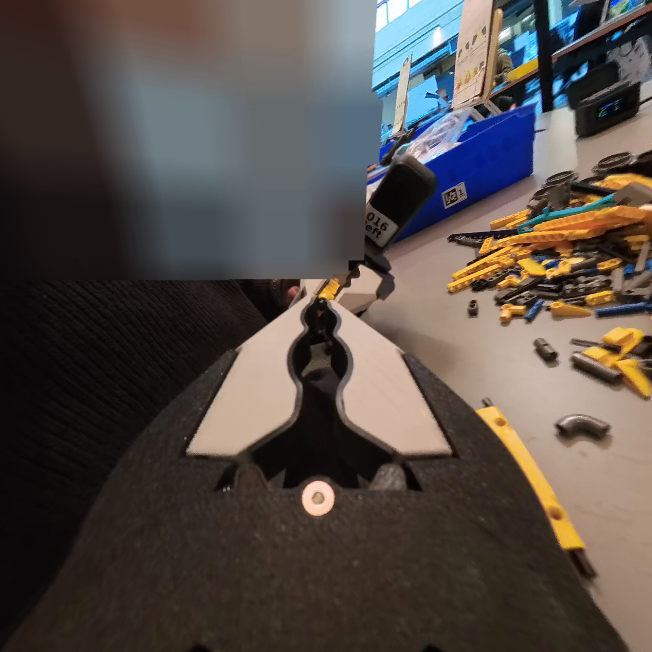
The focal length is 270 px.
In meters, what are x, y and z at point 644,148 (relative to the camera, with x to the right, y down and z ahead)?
(0.423, -0.236, 0.363)

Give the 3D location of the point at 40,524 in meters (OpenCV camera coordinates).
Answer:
(-0.131, 0.091, 0.126)

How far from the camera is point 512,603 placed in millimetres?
40

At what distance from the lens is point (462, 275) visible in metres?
0.312

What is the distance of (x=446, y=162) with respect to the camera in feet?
1.476

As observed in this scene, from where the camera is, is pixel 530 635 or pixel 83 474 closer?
pixel 530 635

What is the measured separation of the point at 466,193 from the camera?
0.483 meters

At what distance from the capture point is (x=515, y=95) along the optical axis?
3.551 metres

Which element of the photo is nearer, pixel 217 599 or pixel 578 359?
pixel 217 599

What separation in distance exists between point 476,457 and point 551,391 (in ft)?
0.486

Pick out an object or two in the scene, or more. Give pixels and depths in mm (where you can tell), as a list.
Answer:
- blue bin (476, 169): 461 mm
- long yellow curved strip (529, 476)
- yellow beam (330, 290): 173 mm

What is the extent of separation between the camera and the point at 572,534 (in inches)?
4.39

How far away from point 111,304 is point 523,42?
6.798 metres

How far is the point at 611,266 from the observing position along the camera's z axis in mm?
221

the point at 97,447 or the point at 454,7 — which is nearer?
the point at 97,447

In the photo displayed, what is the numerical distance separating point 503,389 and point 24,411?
0.268m

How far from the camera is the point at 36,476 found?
12.8 cm

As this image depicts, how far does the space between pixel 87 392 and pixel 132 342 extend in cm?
4.1
